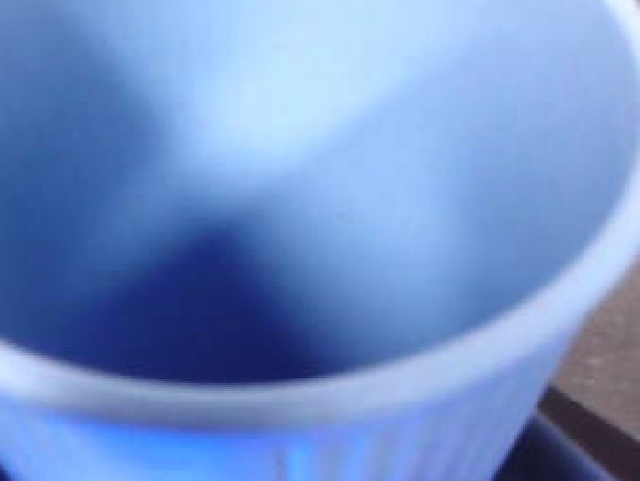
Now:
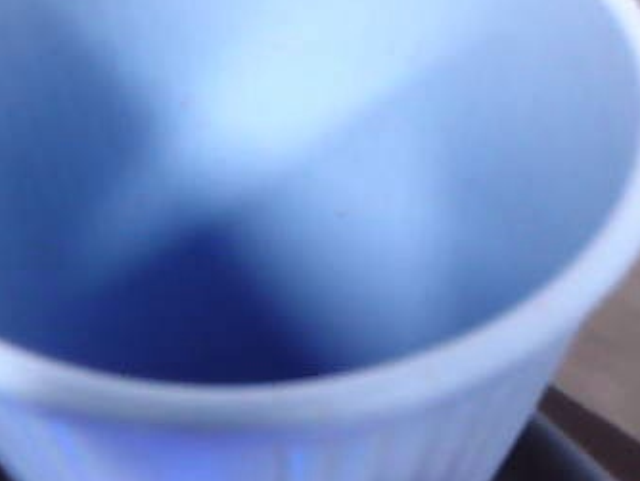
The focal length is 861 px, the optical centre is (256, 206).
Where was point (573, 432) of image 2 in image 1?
on the gripper
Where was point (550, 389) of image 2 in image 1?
on the gripper
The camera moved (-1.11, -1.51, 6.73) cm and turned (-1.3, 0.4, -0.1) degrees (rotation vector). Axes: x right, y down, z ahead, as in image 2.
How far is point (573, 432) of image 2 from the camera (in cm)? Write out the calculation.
Same point in image 1: it moves with the camera, so can't triangulate
Depth by eye ≈ 10.5 cm
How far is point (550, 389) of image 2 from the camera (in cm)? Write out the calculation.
Same point in image 1: it moves with the camera, so can't triangulate
Depth by eye ≈ 11.8 cm
